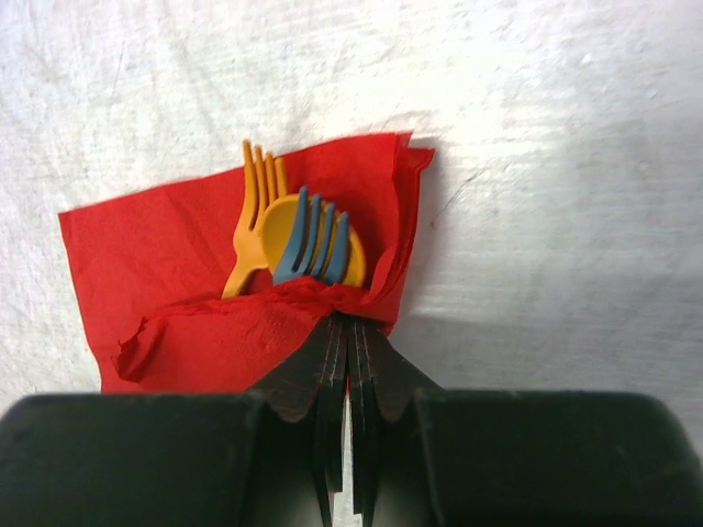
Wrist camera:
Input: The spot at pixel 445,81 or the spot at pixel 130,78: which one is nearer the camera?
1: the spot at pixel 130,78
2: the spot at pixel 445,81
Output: 2
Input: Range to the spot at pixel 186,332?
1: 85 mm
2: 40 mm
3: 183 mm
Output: 3
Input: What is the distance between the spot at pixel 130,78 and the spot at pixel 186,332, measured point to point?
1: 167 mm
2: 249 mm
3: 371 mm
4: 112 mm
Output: 4
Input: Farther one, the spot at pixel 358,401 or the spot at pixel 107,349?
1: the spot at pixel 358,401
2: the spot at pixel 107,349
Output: 2
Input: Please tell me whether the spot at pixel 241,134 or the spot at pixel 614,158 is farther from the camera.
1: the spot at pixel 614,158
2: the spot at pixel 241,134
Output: 2
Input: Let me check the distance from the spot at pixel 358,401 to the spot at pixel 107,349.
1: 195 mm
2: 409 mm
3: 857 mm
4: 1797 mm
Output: 1
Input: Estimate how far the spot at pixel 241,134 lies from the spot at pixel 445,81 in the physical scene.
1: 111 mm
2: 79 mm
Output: 2
